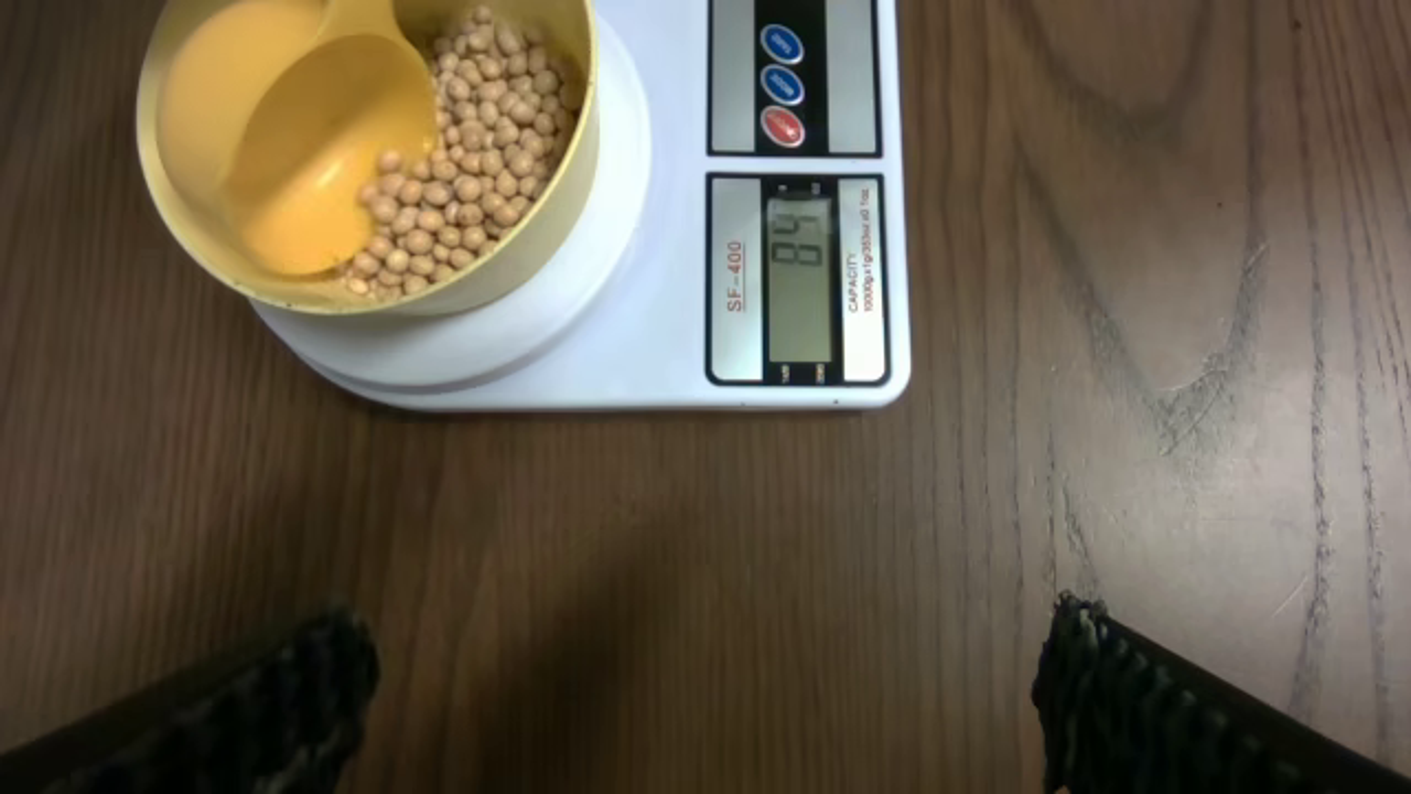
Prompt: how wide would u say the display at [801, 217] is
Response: ~17 millimetres

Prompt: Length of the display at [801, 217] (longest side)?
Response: ~52 millimetres

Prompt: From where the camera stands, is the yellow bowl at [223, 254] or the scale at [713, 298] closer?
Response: The yellow bowl

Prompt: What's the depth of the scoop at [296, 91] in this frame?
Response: ~199 millimetres

